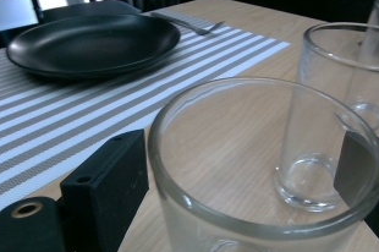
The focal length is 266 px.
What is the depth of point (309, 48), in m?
0.13
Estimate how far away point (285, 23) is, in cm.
50.5
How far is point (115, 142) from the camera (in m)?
0.09
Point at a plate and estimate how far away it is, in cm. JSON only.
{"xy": [92, 43], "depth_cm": 38.0}
